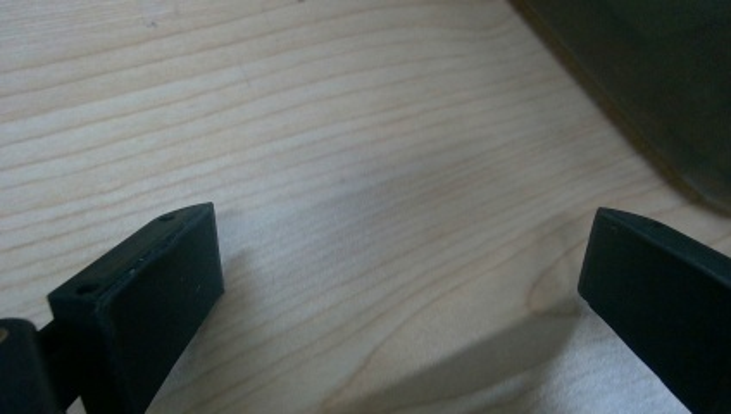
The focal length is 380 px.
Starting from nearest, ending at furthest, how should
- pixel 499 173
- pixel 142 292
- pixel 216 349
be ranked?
pixel 142 292
pixel 216 349
pixel 499 173

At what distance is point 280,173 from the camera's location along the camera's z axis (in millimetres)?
112

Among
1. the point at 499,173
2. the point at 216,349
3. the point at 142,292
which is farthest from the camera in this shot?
the point at 499,173

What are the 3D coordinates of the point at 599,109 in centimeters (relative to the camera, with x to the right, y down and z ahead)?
(8.0, -3.3, 12.7)

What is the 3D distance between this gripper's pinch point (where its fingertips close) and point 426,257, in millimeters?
14

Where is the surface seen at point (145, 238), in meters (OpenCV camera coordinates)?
(-0.041, 0.006, 0.070)

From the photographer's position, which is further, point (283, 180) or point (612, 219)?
point (283, 180)

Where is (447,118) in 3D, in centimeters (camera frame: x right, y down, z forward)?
(2.7, -2.9, 12.3)

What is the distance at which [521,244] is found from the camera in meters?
0.106

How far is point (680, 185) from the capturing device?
116 millimetres

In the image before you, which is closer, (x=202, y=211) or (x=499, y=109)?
(x=202, y=211)

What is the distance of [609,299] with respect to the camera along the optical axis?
0.258 ft

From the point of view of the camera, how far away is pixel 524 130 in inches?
4.81

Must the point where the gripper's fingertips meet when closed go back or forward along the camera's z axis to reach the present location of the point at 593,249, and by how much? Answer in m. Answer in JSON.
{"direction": "back", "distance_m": 0.031}

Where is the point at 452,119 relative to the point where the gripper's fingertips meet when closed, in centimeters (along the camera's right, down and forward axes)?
(1.9, -3.6, 0.9)

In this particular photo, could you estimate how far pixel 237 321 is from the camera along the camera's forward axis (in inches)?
3.72

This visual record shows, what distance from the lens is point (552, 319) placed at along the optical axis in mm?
97

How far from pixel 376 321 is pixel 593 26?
13.4 cm

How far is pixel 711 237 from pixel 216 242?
0.449 ft

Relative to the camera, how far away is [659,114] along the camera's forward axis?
12.7 cm

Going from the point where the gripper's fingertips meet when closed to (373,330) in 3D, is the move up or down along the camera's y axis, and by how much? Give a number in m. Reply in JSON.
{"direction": "down", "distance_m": 0.024}

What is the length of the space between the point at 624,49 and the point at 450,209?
9.3 cm

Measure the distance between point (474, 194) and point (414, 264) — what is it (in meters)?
0.029

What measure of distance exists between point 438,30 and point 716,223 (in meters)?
0.109

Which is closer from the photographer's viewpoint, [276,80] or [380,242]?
[380,242]

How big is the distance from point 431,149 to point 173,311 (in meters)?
0.083

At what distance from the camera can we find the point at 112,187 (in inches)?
4.25
